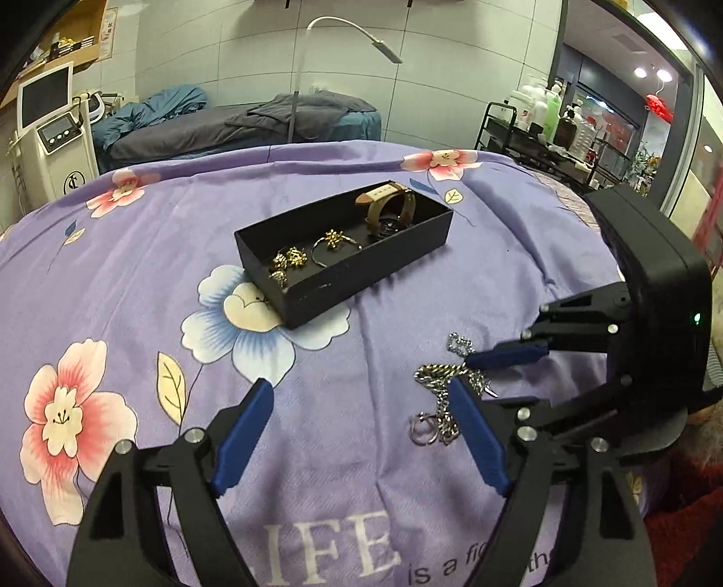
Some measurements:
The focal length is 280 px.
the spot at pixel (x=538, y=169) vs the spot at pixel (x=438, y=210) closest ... The spot at pixel (x=438, y=210)
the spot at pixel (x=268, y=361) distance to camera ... 17.8 centimeters
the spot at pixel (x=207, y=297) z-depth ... 21.7 centimeters
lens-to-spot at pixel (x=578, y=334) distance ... 13.4 centimeters
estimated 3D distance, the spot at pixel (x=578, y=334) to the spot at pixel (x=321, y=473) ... 17.3 centimeters
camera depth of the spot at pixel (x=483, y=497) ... 12.1 centimeters
